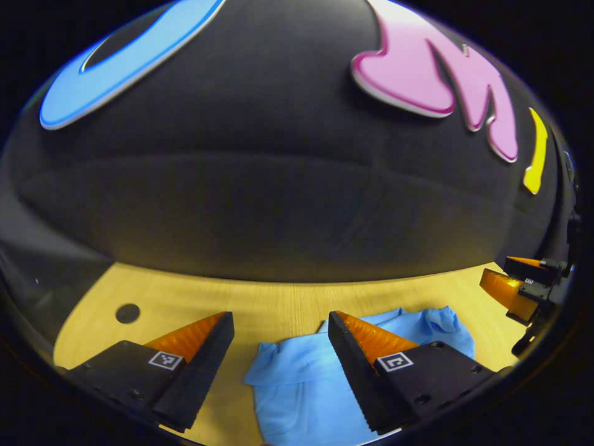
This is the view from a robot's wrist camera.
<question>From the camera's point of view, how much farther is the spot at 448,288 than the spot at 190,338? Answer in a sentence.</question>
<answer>The gap is 9.0 inches.</answer>
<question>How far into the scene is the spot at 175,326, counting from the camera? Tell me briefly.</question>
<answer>Around 8.9 inches.</answer>
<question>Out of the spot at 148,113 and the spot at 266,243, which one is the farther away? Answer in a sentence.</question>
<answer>The spot at 266,243, it's more distant.</answer>
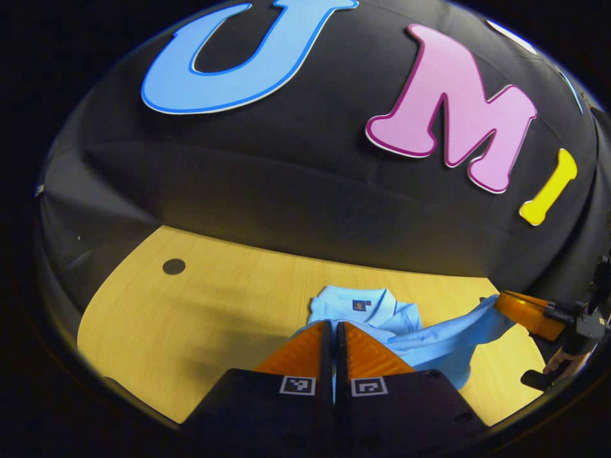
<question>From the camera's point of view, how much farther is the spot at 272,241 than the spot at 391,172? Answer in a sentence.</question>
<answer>The gap is 5.7 inches.</answer>
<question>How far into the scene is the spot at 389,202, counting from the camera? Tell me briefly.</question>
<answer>Around 12.9 inches.</answer>
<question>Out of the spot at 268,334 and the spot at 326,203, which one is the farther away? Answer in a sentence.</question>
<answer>The spot at 326,203, it's more distant.</answer>
